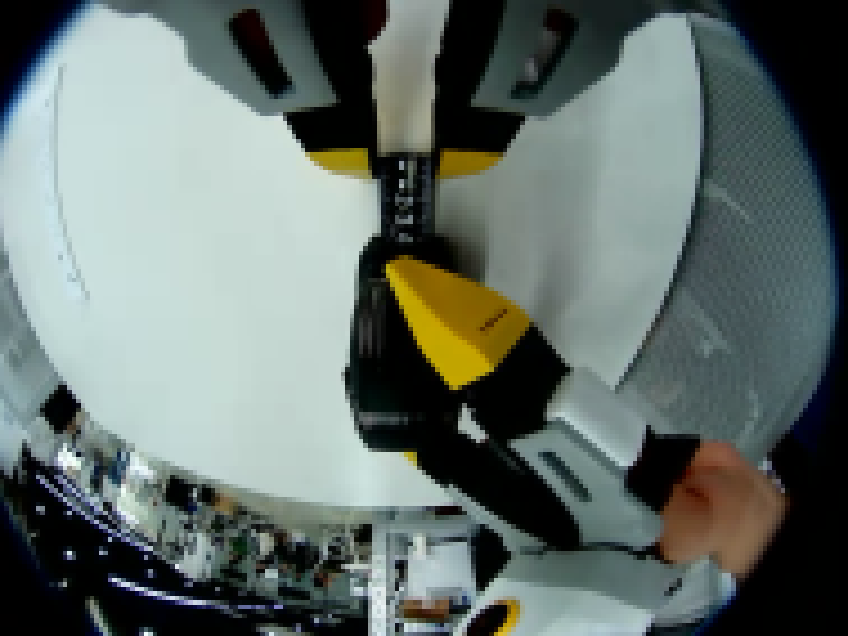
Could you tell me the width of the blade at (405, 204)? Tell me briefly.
The physical width of the blade at (405, 204) comes out to 0.9 inches.
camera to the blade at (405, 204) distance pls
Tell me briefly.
Along the camera's viewing axis, the blade at (405, 204) is 4.6 inches out.
